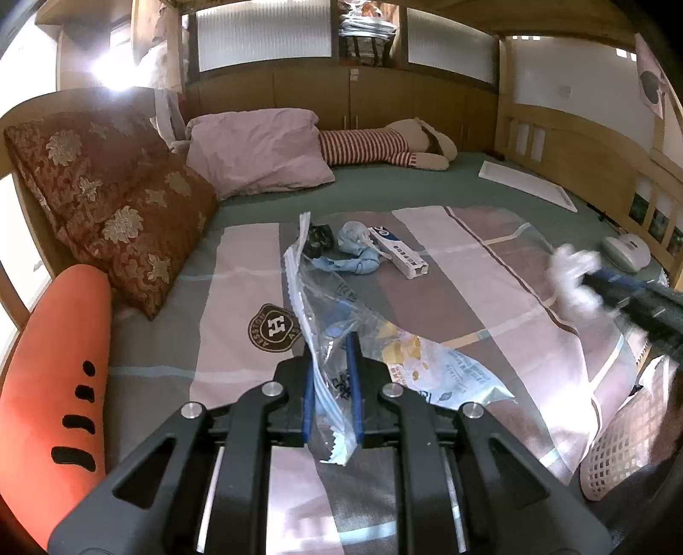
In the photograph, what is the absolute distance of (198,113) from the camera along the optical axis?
100.1cm

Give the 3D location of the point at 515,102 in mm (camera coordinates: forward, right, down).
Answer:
(1102, 1198, -1121)

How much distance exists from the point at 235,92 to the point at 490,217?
4.023 ft

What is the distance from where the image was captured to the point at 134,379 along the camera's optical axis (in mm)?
259

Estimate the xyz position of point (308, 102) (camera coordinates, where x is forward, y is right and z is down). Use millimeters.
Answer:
(1105, -114, -865)

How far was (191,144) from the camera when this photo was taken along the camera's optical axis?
0.687 meters

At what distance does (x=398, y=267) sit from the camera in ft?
1.446

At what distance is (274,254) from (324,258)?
0.375 feet

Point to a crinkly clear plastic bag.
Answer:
[325, 316]

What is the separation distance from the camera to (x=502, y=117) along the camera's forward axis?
1.224 meters

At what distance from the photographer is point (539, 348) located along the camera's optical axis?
0.932 feet

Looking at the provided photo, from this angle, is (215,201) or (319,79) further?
(319,79)

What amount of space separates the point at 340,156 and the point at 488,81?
4.319 feet

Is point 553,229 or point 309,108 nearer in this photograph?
point 553,229

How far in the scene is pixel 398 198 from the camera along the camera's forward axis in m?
0.706

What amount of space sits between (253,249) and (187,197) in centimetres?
18.9

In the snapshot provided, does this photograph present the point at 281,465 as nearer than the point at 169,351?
Yes

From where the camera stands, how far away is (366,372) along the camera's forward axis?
86 millimetres
